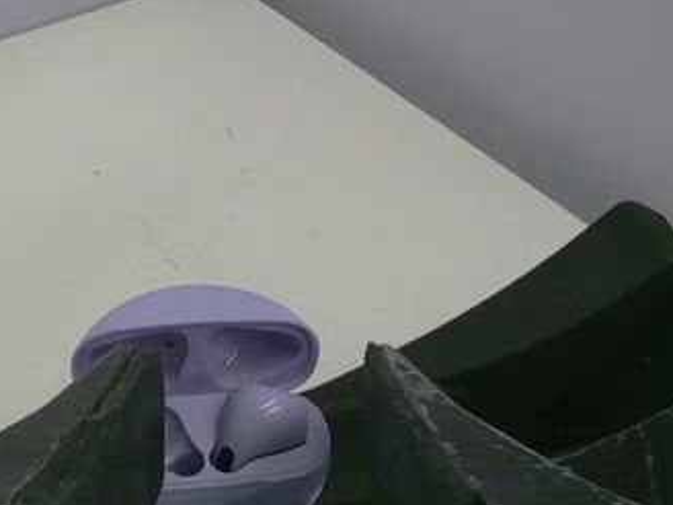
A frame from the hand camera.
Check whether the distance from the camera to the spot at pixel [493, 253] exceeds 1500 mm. no
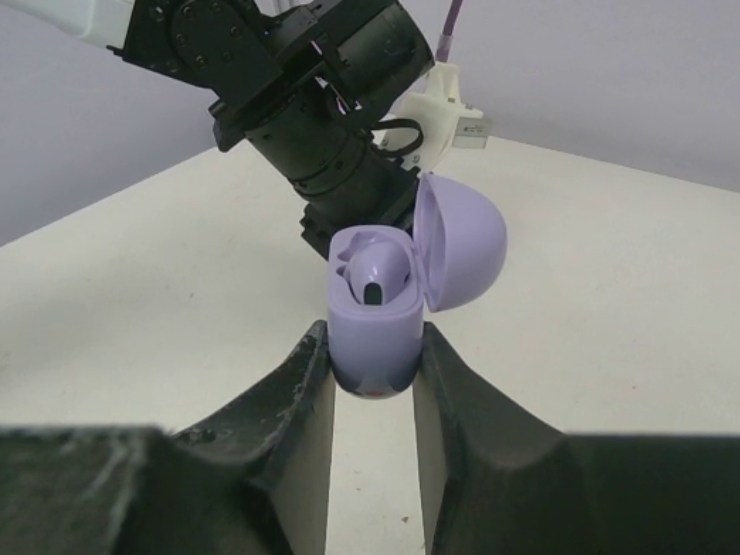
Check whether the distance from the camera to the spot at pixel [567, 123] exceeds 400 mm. yes
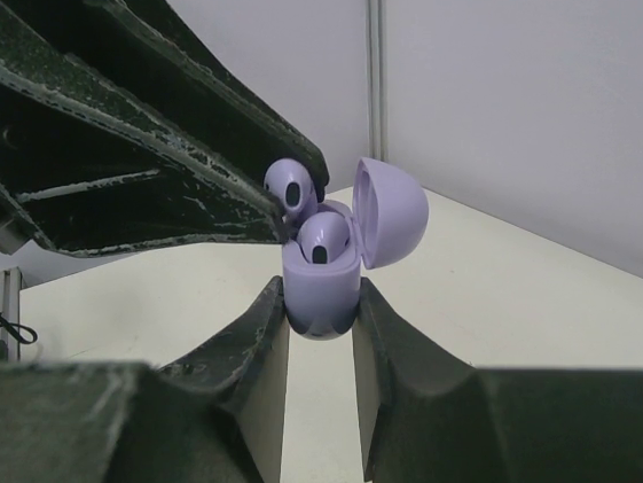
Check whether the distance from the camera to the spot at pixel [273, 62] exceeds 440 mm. yes
